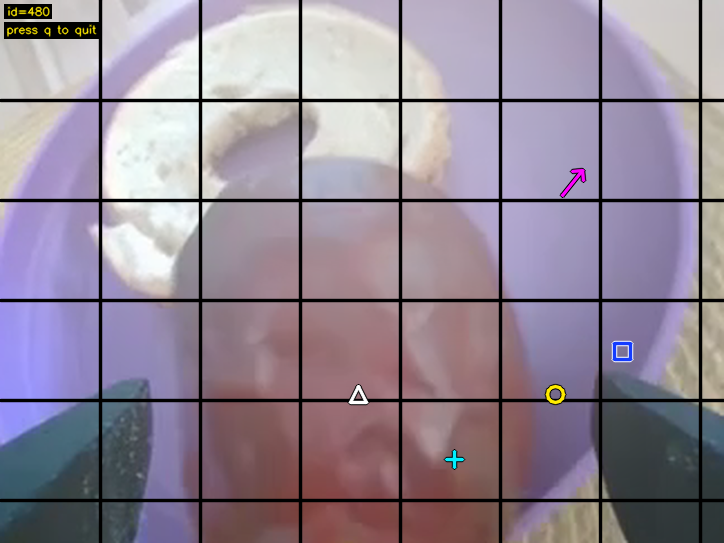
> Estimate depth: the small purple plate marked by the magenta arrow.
0.188 m
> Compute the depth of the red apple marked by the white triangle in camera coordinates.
0.111 m
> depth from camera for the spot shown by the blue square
0.160 m
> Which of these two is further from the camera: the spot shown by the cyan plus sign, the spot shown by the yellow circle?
the spot shown by the yellow circle
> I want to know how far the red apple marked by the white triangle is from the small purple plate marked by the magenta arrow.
0.105 m
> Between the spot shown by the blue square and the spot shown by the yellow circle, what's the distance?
0.017 m
